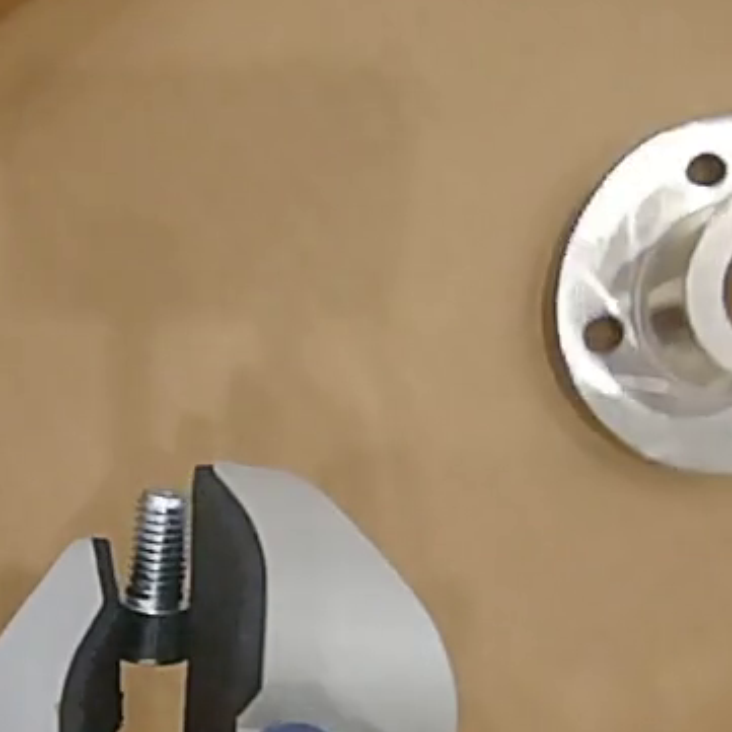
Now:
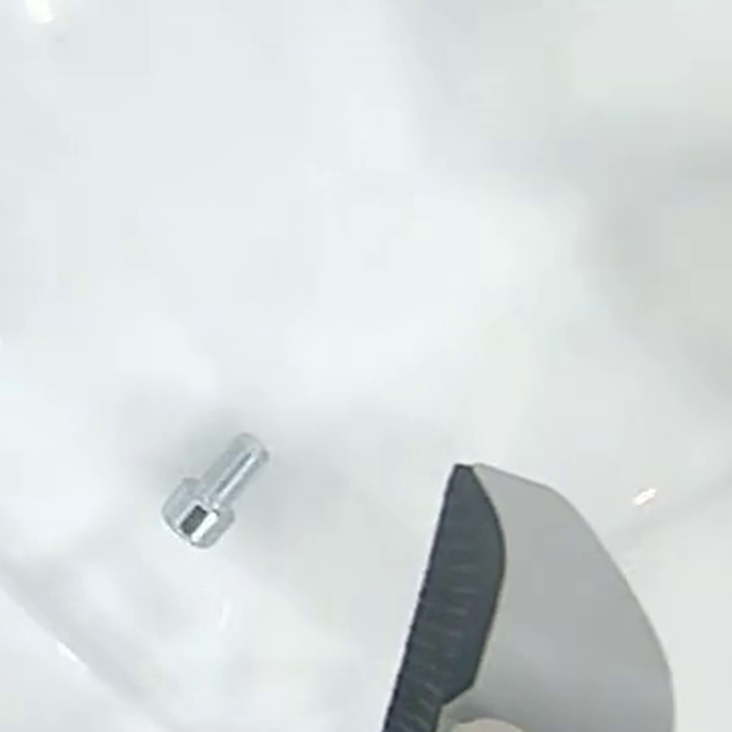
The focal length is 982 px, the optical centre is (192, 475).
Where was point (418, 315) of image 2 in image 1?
out of view
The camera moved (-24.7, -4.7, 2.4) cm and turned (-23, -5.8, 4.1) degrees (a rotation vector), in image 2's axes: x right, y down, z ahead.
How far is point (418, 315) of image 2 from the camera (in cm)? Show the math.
Same point in image 1: out of view, so can't triangulate
Depth by eye ~ 16.9 cm
